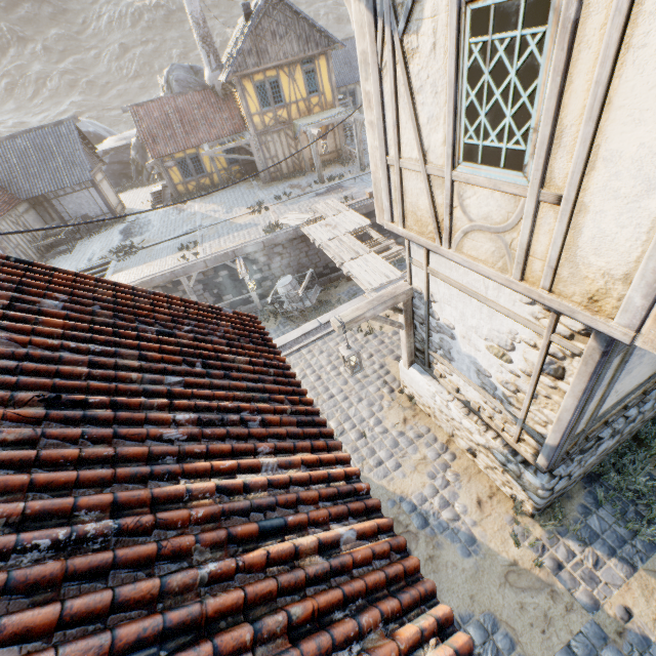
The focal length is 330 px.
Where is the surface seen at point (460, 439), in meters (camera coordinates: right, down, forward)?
(2.51, 2.10, 6.20)

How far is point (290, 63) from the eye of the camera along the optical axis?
1891cm

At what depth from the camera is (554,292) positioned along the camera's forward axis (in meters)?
3.16

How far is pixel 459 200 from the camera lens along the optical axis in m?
3.65

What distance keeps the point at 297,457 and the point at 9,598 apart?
2026mm

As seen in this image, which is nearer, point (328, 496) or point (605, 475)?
point (328, 496)

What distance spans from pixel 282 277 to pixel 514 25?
49.0ft

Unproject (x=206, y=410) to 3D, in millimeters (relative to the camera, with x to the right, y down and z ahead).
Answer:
(-1188, 807, 3207)

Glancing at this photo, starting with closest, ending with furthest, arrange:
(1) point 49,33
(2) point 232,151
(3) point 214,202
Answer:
(3) point 214,202 → (2) point 232,151 → (1) point 49,33

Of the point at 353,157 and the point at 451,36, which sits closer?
the point at 451,36

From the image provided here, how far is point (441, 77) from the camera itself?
315 cm

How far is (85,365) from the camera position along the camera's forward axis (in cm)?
299

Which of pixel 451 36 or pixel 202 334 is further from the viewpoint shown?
pixel 202 334

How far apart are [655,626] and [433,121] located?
6.80 metres

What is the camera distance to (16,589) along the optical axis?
60.1 inches

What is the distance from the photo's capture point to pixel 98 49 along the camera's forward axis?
71.2m

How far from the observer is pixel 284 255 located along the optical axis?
53.9 feet

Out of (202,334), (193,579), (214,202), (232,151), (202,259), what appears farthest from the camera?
(232,151)

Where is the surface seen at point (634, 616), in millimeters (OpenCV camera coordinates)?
(4029, 3787, 4305)

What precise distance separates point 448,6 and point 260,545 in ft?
14.9

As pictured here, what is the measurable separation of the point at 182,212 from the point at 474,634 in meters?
23.6

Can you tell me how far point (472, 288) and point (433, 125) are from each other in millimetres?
2047

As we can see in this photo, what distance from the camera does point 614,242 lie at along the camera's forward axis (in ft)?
8.24
